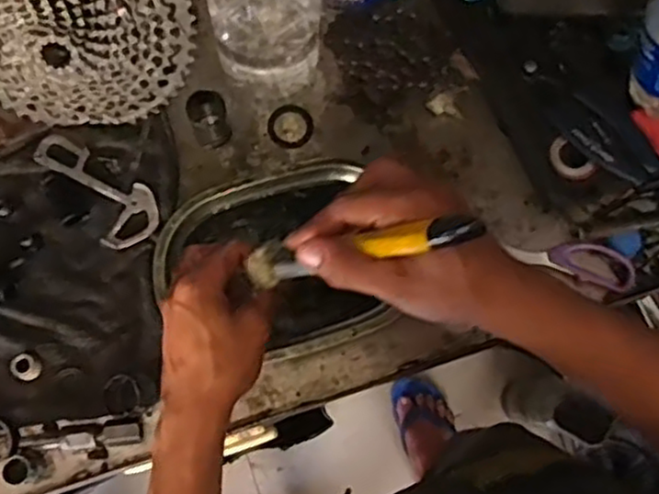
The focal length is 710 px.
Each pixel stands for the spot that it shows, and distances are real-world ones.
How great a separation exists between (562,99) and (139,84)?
353 millimetres

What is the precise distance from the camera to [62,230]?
0.60m

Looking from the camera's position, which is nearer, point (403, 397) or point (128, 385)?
point (128, 385)

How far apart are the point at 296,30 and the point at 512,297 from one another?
32.9cm

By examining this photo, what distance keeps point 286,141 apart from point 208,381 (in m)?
0.27

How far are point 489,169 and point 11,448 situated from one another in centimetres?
46.2

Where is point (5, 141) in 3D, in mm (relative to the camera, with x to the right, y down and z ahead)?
(-284, -92, 613)

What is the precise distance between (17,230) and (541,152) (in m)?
0.45

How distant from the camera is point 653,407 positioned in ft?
1.37

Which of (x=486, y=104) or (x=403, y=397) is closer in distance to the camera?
(x=486, y=104)

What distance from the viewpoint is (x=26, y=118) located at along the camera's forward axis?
617mm

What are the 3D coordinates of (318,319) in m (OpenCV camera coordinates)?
(-0.010, 0.061, 0.592)

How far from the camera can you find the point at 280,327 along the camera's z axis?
592mm

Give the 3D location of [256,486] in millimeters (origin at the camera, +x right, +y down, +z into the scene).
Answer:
(-142, 464, 1357)

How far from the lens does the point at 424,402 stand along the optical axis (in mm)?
1374

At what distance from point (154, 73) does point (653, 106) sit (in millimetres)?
404

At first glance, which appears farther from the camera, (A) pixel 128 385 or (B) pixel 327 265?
(A) pixel 128 385

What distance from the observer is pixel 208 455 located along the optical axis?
0.43 meters

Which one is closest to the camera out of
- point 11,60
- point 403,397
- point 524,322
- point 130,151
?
point 524,322

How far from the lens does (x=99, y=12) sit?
529 mm

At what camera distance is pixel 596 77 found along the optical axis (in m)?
0.61

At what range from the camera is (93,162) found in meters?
0.61

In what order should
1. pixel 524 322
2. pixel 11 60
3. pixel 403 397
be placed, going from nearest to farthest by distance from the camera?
pixel 524 322, pixel 11 60, pixel 403 397
